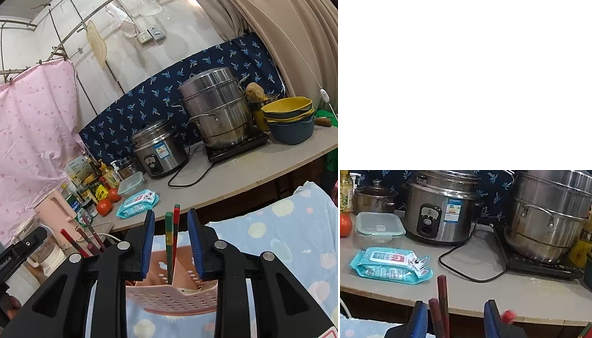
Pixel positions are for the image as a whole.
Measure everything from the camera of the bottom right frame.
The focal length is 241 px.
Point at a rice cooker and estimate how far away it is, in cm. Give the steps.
Pixel: (441, 203)
Opposite edges: (407, 199), (474, 209)
Span in the image = √((474 - 407)² + (209 - 199)²) = 68 px
True span ≈ 22.7 cm
Depth = focal length · true span / span in the image = 241 · 22.7 / 68 = 80.5 cm
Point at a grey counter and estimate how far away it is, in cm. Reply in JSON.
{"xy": [532, 291], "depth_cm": 65.0}
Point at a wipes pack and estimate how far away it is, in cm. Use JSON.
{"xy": [392, 264], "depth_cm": 55.9}
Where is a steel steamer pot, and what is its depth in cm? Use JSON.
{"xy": [552, 209], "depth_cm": 66.3}
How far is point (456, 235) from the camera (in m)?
0.81
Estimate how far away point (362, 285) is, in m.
0.53
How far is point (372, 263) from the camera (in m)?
0.55
